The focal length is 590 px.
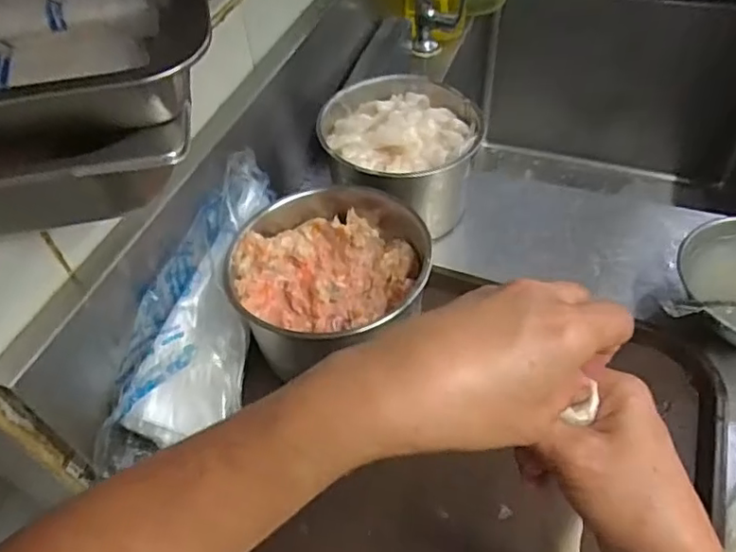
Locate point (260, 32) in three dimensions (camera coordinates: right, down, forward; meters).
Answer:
(-0.113, -0.257, 0.626)

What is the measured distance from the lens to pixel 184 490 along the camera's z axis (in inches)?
9.02

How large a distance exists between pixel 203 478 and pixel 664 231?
2.032 feet

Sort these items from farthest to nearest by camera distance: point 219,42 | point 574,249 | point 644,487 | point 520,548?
point 574,249
point 219,42
point 520,548
point 644,487

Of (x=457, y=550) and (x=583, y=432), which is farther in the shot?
(x=457, y=550)

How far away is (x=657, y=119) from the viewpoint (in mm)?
1304

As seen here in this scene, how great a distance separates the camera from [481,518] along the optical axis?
46.4cm

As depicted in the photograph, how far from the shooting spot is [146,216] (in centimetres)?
49.6

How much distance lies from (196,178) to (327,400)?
14.64 inches

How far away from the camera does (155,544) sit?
0.727 ft

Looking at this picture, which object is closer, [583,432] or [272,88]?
[583,432]

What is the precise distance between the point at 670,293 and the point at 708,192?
0.747 metres

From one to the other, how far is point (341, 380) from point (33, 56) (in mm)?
253

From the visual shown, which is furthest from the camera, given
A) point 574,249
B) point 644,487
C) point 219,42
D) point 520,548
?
point 574,249

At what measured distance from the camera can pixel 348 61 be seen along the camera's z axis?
80.5 centimetres

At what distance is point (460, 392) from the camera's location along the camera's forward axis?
0.219 meters

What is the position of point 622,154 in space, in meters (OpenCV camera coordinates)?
(0.599, -0.285, 1.393)

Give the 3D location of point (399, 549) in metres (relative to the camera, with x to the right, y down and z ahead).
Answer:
(0.024, 0.208, 0.451)

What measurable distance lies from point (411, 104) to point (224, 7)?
0.237m

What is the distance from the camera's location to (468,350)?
8.79 inches

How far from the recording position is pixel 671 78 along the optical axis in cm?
125.3

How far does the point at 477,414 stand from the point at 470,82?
1102mm

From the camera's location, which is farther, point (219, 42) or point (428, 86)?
point (428, 86)
